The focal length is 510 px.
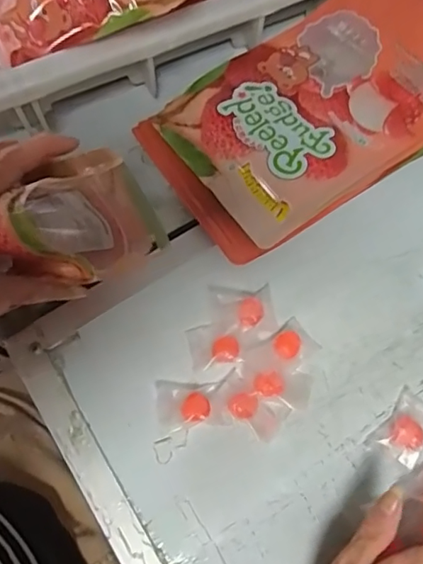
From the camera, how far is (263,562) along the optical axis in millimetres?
333

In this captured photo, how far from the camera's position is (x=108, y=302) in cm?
41.6

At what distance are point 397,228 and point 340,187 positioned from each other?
61 mm

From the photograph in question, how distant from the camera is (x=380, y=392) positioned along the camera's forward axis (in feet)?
1.207

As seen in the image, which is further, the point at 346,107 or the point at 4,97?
the point at 346,107

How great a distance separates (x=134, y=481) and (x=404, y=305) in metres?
0.242

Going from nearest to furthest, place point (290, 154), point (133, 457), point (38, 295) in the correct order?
point (38, 295)
point (133, 457)
point (290, 154)

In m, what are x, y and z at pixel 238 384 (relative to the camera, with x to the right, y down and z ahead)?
(0.020, 0.075, 0.370)

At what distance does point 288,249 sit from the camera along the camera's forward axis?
410mm

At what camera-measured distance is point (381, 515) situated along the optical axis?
293 millimetres

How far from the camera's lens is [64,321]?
409 mm

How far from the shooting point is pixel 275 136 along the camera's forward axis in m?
0.412

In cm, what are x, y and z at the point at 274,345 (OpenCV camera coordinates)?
(4.7, 4.8, 37.6)

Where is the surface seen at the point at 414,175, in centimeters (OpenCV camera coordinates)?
(16.8, -8.8, 42.2)

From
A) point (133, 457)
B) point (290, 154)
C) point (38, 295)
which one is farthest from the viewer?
point (290, 154)

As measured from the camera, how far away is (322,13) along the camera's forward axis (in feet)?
1.554

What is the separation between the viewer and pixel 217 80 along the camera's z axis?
0.442m

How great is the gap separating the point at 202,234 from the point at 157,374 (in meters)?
0.119

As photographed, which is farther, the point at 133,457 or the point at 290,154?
the point at 290,154

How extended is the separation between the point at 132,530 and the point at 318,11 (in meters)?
0.457

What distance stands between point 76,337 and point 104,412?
64mm

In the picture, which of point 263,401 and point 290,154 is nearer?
point 263,401

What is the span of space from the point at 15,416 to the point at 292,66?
1.317 ft
